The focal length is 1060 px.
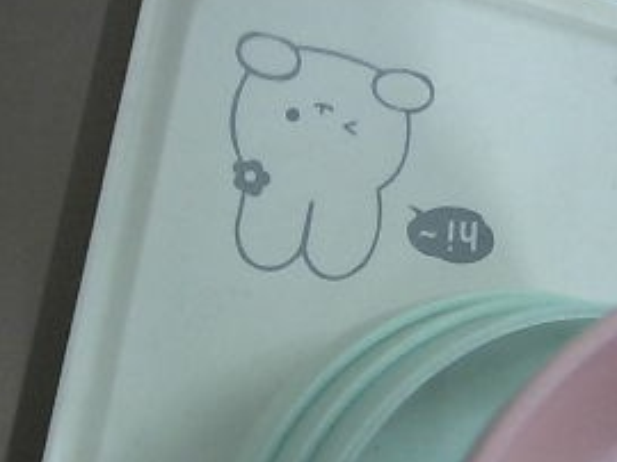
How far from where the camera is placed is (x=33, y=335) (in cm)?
26.9

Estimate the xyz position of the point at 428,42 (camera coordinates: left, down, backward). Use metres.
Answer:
(-0.034, -0.054, -0.301)

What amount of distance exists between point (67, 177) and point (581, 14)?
159 mm

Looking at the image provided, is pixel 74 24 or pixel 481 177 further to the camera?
pixel 481 177

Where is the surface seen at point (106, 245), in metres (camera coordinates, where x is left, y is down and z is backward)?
(0.051, 0.004, -0.272)

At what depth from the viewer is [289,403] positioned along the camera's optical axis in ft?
0.809

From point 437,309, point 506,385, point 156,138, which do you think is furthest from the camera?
point 437,309

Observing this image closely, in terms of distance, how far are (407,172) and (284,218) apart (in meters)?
0.039

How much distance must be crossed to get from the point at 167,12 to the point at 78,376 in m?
0.095

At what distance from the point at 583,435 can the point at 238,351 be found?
0.373 ft

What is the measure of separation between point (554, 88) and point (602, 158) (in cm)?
2.8

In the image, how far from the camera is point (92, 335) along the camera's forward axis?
0.890 feet

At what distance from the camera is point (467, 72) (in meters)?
0.306

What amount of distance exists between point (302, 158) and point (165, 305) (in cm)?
5.4

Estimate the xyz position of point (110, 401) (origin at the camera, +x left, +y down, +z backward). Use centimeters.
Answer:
(5.0, 4.3, -27.7)

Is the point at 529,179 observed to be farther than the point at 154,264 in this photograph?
Yes

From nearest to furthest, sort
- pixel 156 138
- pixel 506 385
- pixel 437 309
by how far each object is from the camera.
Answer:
pixel 506 385
pixel 156 138
pixel 437 309

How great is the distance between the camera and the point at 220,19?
0.914 feet

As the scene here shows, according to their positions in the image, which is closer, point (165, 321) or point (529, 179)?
point (165, 321)

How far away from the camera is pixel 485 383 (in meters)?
0.253

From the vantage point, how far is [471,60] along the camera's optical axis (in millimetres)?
306

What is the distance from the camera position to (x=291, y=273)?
29.2 cm

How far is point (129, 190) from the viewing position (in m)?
0.273
